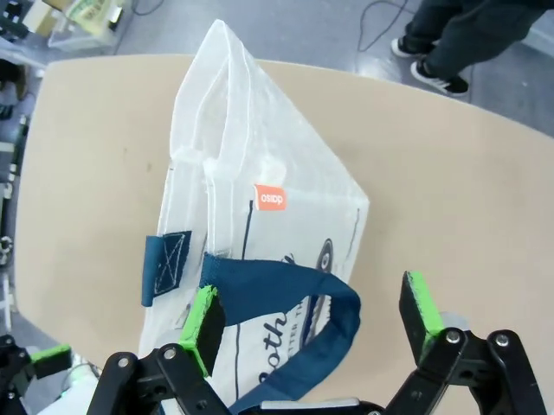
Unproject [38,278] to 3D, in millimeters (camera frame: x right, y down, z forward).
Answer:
(-515, 140, 525)

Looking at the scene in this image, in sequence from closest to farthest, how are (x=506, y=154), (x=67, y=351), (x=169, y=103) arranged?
(x=67, y=351), (x=506, y=154), (x=169, y=103)

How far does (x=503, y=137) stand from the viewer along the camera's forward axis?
1.217ft

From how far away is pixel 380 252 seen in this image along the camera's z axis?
40.9 cm

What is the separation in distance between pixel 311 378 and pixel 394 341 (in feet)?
0.674

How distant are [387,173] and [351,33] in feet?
3.957

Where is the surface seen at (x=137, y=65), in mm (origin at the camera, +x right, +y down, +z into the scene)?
(-248, -262, 472)

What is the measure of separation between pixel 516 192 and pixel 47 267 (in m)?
0.856

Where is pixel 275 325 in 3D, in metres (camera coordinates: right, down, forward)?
(-0.002, 0.086, 0.232)

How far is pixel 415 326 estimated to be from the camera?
11.0 cm

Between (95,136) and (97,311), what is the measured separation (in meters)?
0.322

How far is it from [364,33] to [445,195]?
48.25 inches

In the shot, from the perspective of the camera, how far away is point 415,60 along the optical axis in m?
1.220

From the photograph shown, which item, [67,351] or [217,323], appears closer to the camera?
[217,323]

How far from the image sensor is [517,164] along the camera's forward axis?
1.207ft

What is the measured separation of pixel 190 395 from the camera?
0.075 m

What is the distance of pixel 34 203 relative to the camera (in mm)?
523

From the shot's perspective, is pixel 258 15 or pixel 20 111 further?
pixel 20 111

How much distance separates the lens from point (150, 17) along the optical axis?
146.8 cm

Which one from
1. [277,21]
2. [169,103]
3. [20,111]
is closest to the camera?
[169,103]

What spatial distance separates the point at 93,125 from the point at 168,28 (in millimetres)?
1312

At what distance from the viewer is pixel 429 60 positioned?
39.75 inches

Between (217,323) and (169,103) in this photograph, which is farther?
(169,103)
